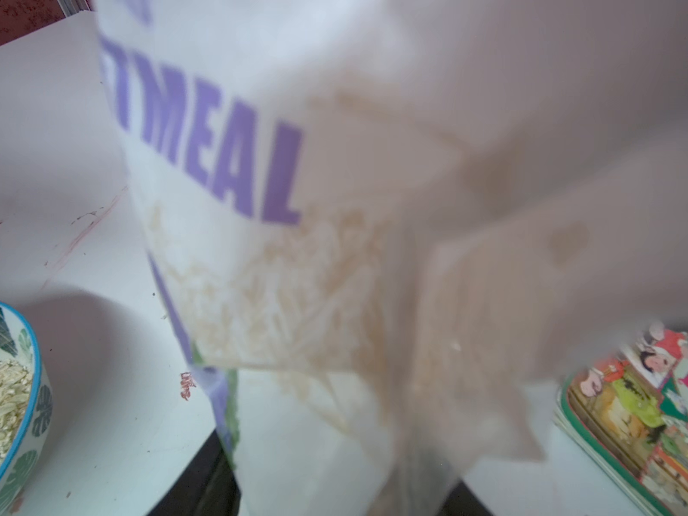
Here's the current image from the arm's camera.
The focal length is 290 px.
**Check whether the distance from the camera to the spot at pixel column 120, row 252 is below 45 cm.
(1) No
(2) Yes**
2

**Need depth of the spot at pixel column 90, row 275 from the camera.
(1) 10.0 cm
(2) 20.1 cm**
2

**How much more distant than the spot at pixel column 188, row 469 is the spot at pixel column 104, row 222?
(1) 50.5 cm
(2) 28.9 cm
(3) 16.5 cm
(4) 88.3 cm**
3

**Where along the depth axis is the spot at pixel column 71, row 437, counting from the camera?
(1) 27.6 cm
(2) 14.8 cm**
2

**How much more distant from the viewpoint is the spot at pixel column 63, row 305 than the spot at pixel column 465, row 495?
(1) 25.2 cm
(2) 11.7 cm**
2

